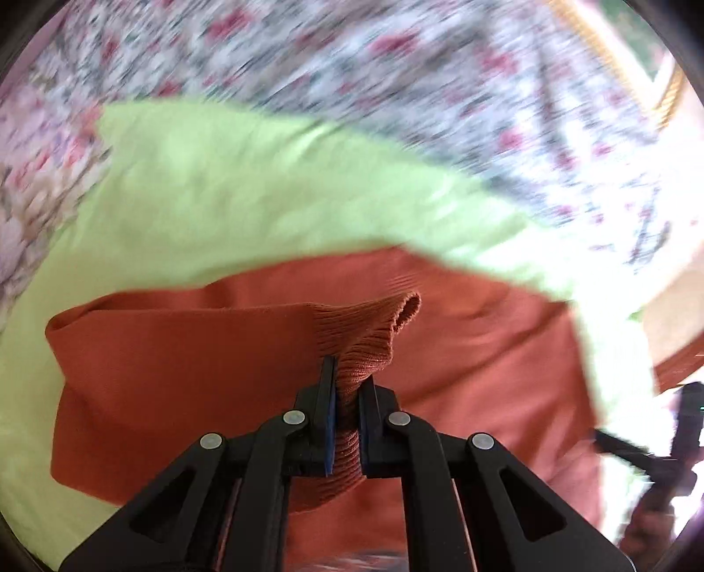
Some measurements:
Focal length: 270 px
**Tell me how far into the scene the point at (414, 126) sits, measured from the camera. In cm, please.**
27.1cm.

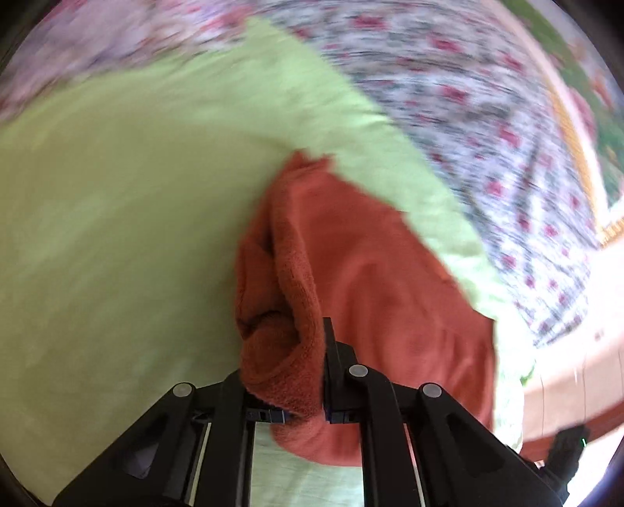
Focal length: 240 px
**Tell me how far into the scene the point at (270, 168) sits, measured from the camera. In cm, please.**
25.1cm.

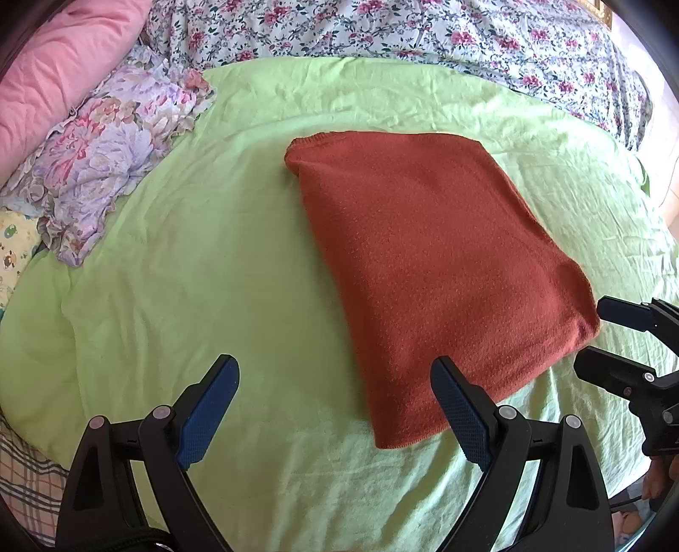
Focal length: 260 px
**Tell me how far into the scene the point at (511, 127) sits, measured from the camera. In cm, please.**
37.0cm.

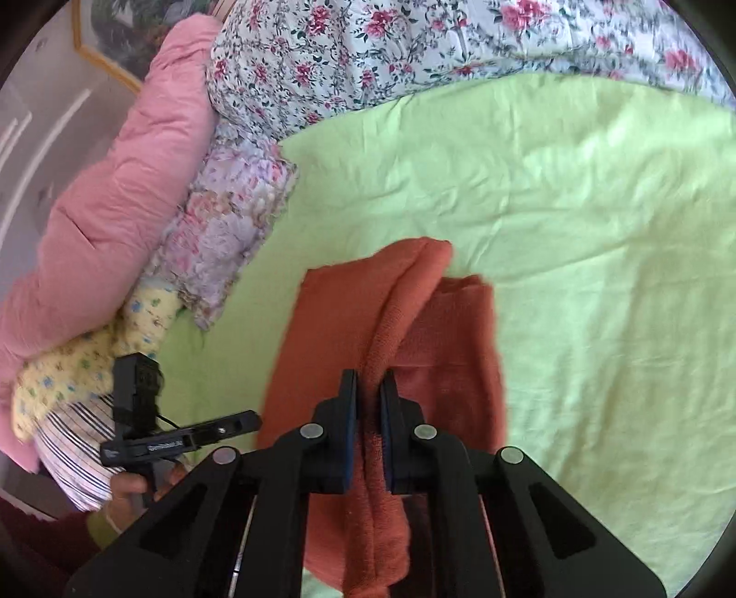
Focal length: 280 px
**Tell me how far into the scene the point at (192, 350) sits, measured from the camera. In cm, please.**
52.5cm.

